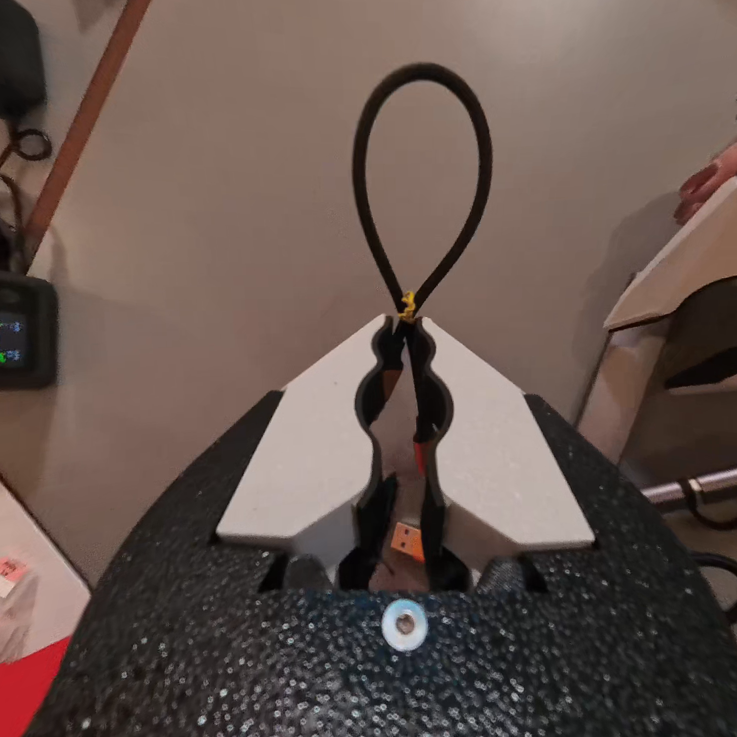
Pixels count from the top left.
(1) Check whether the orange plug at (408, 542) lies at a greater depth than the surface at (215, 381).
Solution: no
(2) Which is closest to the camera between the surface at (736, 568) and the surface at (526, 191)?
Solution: surface at (736, 568)
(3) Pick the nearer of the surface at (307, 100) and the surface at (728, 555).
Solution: surface at (728, 555)
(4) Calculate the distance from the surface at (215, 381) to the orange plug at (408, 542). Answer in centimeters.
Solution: 14.4
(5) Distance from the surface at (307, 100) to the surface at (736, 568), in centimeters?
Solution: 29.8
